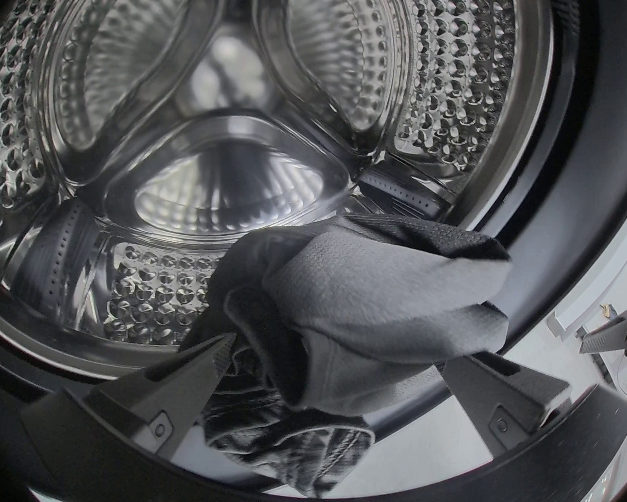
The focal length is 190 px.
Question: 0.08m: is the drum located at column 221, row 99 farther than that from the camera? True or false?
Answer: True.

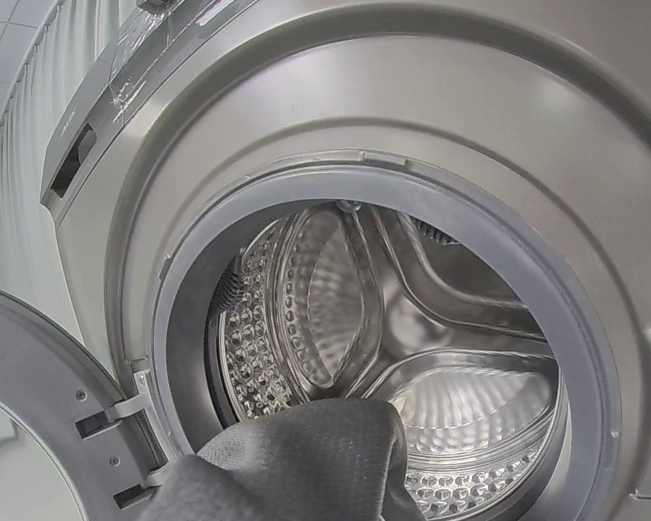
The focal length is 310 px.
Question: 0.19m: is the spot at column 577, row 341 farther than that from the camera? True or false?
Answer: False.

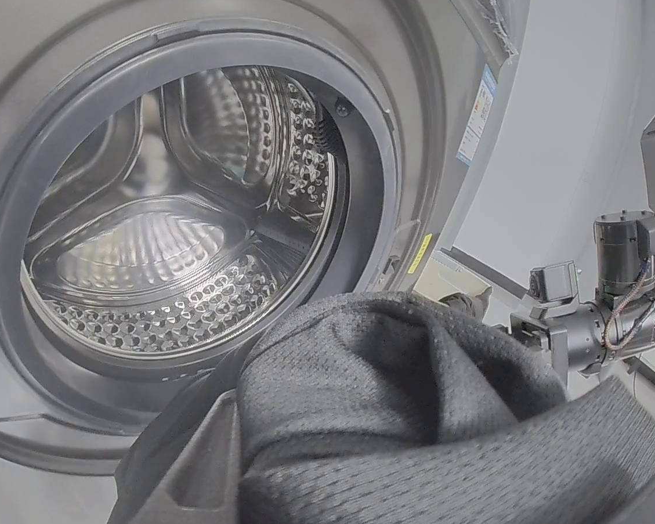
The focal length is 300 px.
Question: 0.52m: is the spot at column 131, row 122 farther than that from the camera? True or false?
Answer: False.

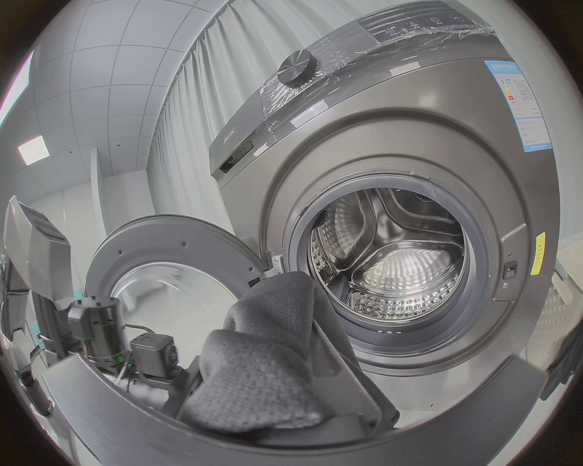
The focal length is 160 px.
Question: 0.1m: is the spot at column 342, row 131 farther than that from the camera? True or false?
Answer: True.

